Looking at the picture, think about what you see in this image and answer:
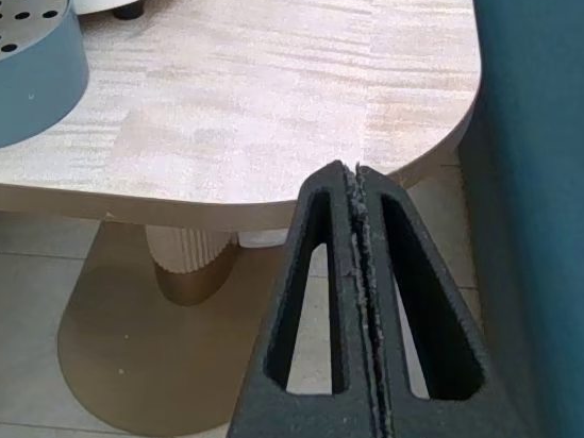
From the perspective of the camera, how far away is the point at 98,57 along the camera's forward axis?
1.410 ft

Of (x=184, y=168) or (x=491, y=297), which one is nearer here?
(x=184, y=168)

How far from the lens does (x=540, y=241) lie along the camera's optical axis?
0.750 metres

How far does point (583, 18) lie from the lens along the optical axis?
103.7cm

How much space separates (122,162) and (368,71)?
159 millimetres

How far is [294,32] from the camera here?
45.0cm

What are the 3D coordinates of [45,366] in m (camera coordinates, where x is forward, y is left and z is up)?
(1.078, 0.391, -0.233)

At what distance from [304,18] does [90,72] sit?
0.477 feet

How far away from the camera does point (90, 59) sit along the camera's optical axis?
0.430 meters

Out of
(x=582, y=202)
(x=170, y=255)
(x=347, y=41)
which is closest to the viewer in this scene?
(x=347, y=41)

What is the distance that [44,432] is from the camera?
3.293 ft

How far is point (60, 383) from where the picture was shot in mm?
1057

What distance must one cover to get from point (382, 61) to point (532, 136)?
0.489m

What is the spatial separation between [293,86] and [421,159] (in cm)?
9.4

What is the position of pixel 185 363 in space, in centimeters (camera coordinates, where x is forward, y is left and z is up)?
(107.1, 16.7, -22.5)

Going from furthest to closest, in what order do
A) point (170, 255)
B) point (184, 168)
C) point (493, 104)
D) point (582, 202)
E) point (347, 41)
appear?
point (170, 255), point (493, 104), point (582, 202), point (347, 41), point (184, 168)

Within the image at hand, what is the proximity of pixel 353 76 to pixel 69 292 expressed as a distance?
0.895 m

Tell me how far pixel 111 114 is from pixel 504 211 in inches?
22.56

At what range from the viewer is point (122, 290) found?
3.855ft

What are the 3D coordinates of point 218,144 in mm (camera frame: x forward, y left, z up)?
(370, 40, 41)

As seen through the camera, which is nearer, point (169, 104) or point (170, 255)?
point (169, 104)

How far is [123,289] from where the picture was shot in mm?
1175
